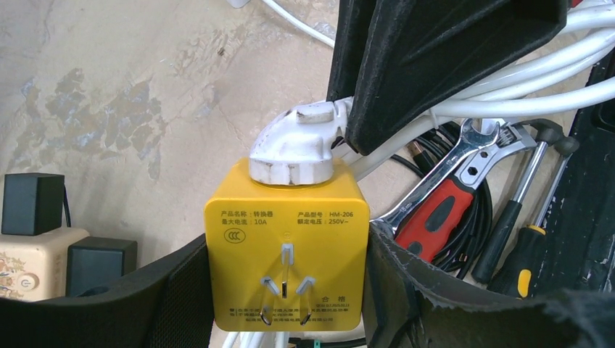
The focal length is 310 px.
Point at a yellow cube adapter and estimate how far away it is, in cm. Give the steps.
Location: (287, 233)
Opposite edges: (207, 245), (366, 245)
Apparent size = 366 - 207 = 159 px
Actual size ≈ 5.7 cm
Distance from the camera = focal length × actual size / apparent size = 310 × 5.7 / 159 = 11.1 cm
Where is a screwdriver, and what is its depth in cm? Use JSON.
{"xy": [511, 280], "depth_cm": 26.2}
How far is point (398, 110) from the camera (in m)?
0.115
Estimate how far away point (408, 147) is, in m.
0.313
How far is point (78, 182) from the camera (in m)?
0.326
